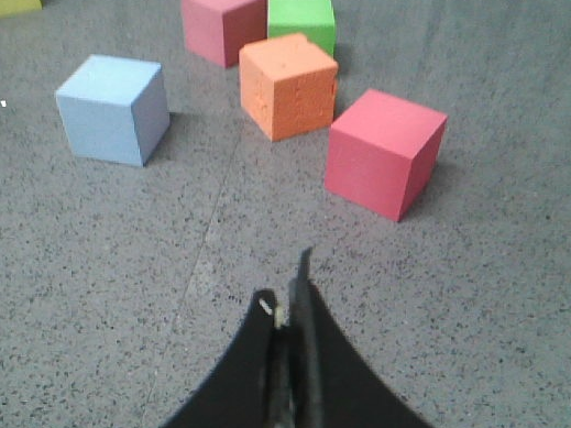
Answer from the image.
[request] Give the depth of the smoother blue block @ column 112, row 108 relative to the camera. A rough figure will do.
[reply] 39 centimeters
[request] In this picture, how far from the camera is the spot at column 435, row 363? A rough figure will do.
[reply] 31 centimeters
[request] Quick check: how far is the spot at column 202, row 14 from the smoother blue block @ column 112, row 108? A rough figure will do.
[reply] 17 centimeters
[request] Estimate the camera's range to the spot at column 476, row 233. A rough figure will do.
[reply] 38 centimeters
[request] Now determine: the spot at column 563, row 88 or the spot at column 103, row 231, which is farther from the camera?
[reply] The spot at column 563, row 88
[request] What is the distance between the camera and the spot at column 402, row 55? A rough figure will do.
[reply] 56 centimeters
[request] How far does the spot at column 476, row 233 sit from the spot at column 563, row 88? A rough figure will do.
[reply] 24 centimeters
[request] The spot at column 202, row 14 — depth? A rough figure will do.
[reply] 51 centimeters
